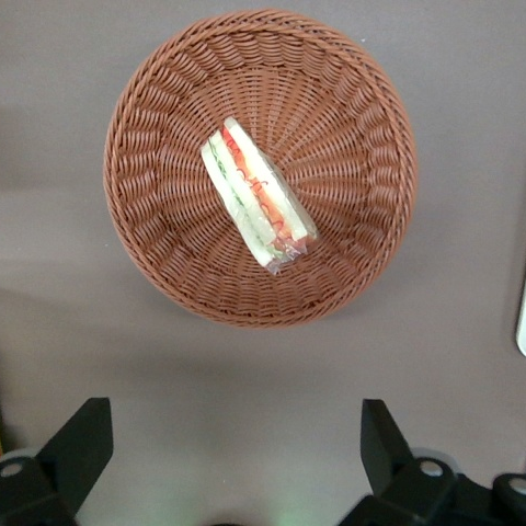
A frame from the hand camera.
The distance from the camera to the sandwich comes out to 0.36 meters.
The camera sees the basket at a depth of 0.39 meters.
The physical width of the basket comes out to 0.29 meters.
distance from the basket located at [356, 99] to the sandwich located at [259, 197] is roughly 0.13 meters
